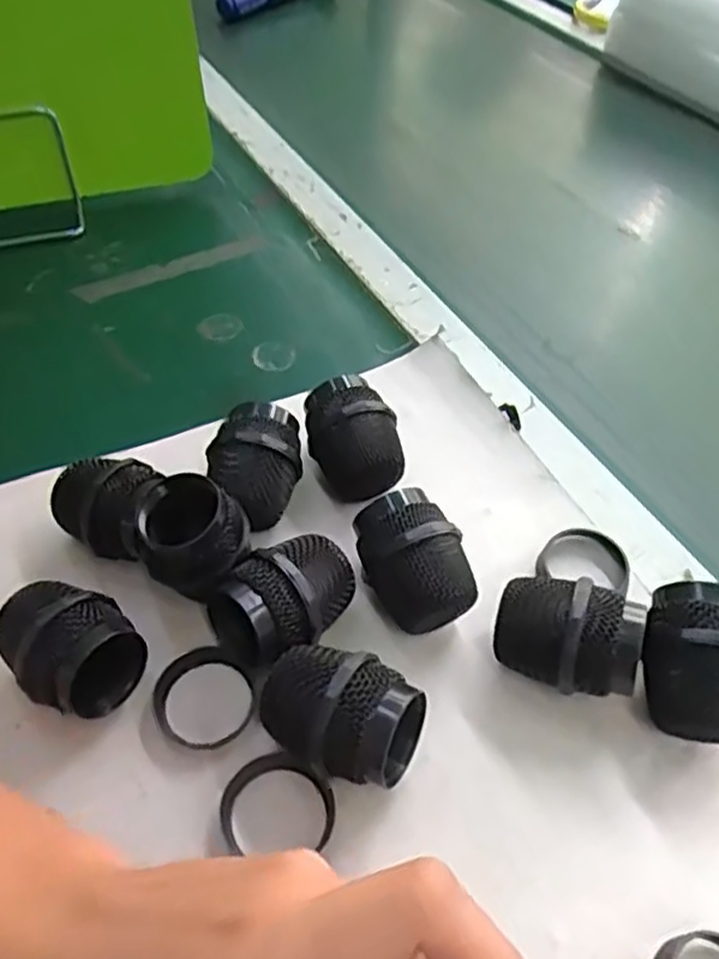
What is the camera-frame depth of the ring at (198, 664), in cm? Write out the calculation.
Edges: (205, 645), (205, 751)
True size across the view ≈ 4.6 cm
Size in pixels = 751 - 645 = 106 px
Focal length ≈ 740 px
Depth = focal length * true size / size in pixels = 740 * 4.6 / 106 = 32.1 cm
